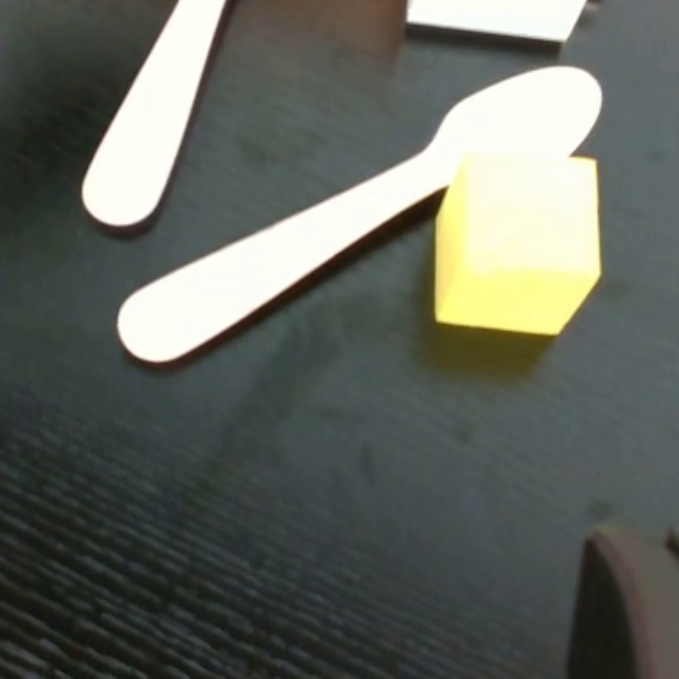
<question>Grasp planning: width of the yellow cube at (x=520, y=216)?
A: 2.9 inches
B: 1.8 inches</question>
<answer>B</answer>
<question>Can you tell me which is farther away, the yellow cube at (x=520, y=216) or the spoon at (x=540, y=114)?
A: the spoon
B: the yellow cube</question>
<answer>A</answer>
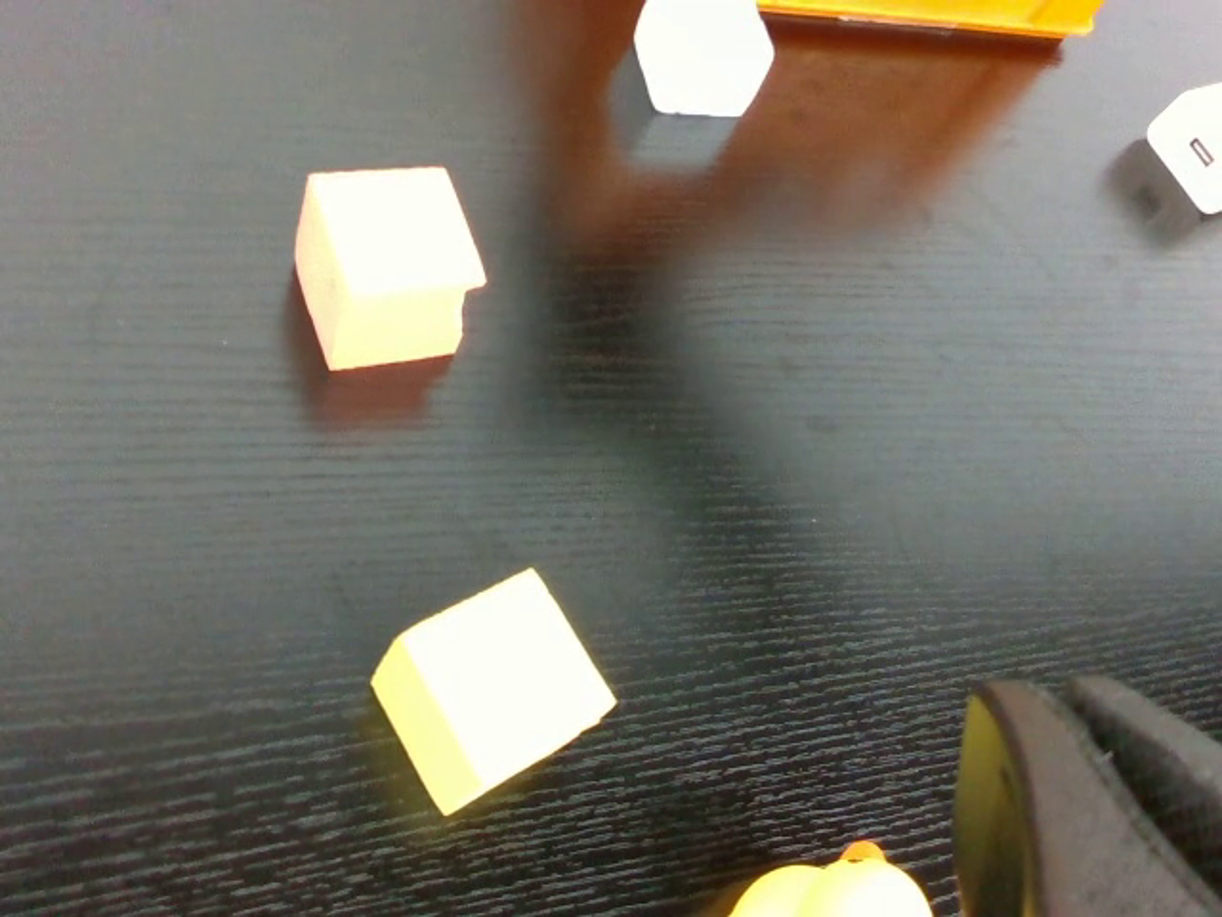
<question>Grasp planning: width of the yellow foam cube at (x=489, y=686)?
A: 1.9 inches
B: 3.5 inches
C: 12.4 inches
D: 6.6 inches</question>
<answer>A</answer>
